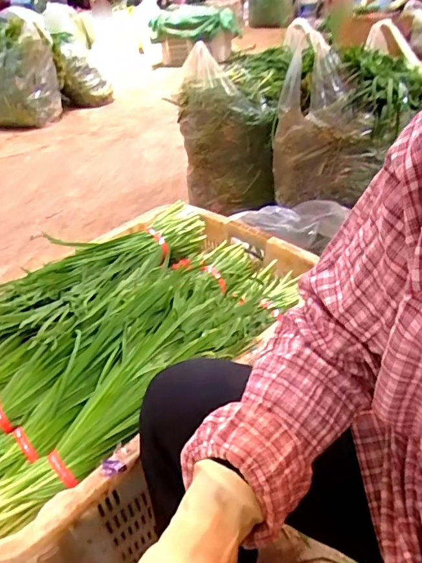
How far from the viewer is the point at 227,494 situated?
317 mm

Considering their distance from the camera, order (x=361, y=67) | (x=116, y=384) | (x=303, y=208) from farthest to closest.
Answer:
1. (x=303, y=208)
2. (x=361, y=67)
3. (x=116, y=384)

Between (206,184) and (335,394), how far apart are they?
1.130 metres

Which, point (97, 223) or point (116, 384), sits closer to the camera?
point (116, 384)

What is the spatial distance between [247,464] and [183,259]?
66.2 cm

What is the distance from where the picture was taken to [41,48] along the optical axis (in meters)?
2.342

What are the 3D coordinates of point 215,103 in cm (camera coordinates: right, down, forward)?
(1.2, -51.2, 128.2)

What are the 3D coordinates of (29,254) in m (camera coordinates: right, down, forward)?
(-0.629, -0.093, 1.541)

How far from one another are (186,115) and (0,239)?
0.822 metres

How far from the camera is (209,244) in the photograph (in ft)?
3.217

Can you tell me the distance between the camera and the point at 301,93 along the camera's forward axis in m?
1.109

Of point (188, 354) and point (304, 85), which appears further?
point (304, 85)

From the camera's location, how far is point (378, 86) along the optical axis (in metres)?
1.032

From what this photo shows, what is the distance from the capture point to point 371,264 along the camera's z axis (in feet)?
1.051

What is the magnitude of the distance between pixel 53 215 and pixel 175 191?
0.490 m

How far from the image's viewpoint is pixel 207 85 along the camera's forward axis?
1.286 meters

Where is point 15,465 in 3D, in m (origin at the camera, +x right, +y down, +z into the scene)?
(-0.262, 0.247, 0.597)

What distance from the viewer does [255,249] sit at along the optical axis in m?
0.984

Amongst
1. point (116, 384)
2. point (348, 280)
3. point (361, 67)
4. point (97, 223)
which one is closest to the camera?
point (348, 280)

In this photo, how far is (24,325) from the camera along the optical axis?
28.18 inches

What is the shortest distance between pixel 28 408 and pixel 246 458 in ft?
1.381

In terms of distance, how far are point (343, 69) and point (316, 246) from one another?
17.12 inches

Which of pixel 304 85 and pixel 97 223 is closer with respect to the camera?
pixel 304 85
